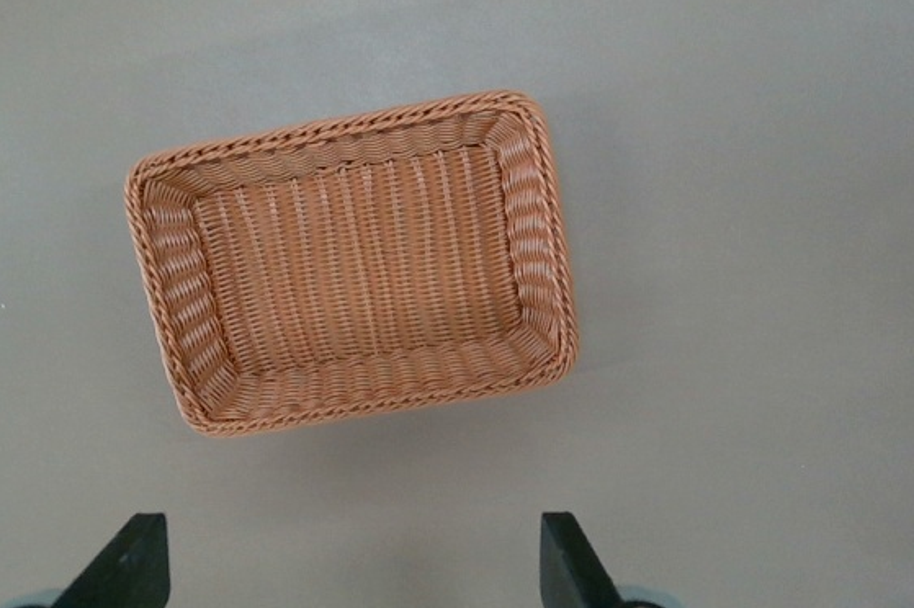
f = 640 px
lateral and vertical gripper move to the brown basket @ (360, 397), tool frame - left by 0.8 inches and down by 2.6 inches
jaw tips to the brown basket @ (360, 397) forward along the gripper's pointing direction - 15.0 inches
